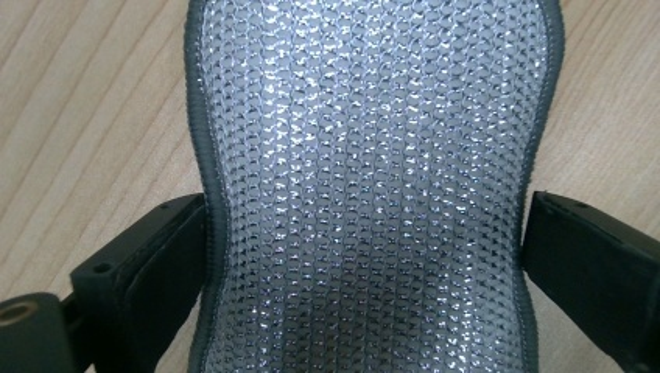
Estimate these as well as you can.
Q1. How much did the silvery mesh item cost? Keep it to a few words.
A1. Can't tell from the photo

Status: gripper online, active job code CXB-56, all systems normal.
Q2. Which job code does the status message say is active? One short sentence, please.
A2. The active job code is CXB-56.

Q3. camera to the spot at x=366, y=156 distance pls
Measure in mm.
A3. 79

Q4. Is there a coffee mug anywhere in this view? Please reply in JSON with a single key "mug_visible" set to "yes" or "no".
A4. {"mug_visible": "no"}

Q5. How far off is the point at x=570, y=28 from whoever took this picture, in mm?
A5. 100

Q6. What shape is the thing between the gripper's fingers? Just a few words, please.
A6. Flat, with a pinched-in waist

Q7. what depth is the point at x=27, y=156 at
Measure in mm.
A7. 100

